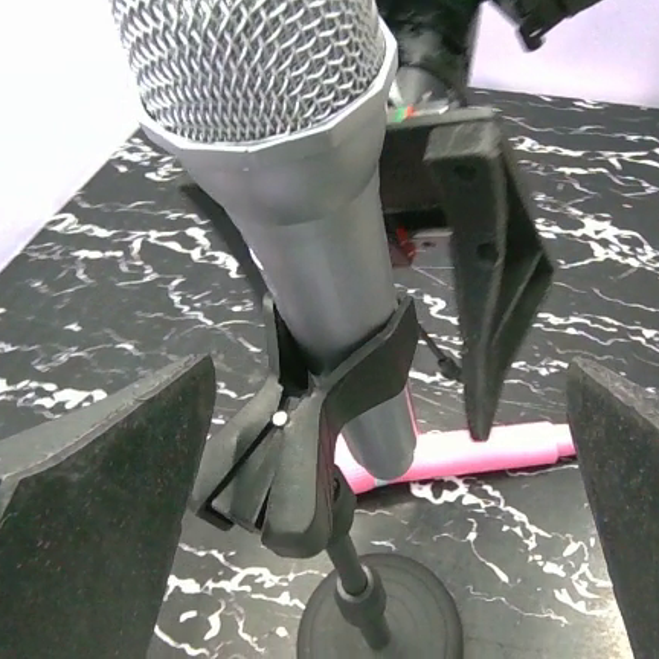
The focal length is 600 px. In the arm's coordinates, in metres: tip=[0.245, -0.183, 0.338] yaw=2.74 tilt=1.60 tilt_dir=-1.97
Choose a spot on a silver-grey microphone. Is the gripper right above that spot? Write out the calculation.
Silver-grey microphone: pixel (260, 45)
Going straight down, the gripper lands at: (424, 648)
Gap right in the picture ≈ -0.014 m
Gap up in the picture ≈ 0.003 m
Picture right, in the arm's axes = (cos(yaw), sin(yaw)) = (cos(2.74), sin(2.74)) = (-0.920, 0.391)
Picture up, in the arm's axes = (-sin(yaw), cos(yaw)) = (-0.391, -0.920)
Move = gap right * picture right + gap up * picture up = -0.014 * (-0.920, 0.391) + 0.003 * (-0.391, -0.920) = (0.012, -0.008) m
Target = tip + move = (0.245, -0.183) + (0.012, -0.008) = (0.257, -0.191) m
Distance to move = sqrt(0.012^2 + (-0.008)^2) = 0.014 m
Lined up (within 0.02 m)? 0.014 < 0.02, so yes
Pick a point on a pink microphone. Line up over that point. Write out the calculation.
Pink microphone: pixel (534, 444)
Going straight down, the gripper lands at: (424, 648)
Gap right in the picture ≈ 0.086 m
Gap up in the picture ≈ 0.131 m
Picture right, in the arm's axes = (cos(yaw), sin(yaw)) = (cos(2.74), sin(2.74)) = (-0.920, 0.391)
Picture up, in the arm's axes = (-sin(yaw), cos(yaw)) = (-0.391, -0.920)
Move = gap right * picture right + gap up * picture up = 0.086 * (-0.920, 0.391) + 0.131 * (-0.391, -0.920) = (-0.130, -0.087) m
Target = tip + move = (0.245, -0.183) + (-0.130, -0.087) = (0.115, -0.270) m
Distance to move = sqrt((-0.130)^2 + (-0.087)^2) = 0.156 m
Lined up before moving (within 0.02 m)? 0.156 >= 0.02, so no
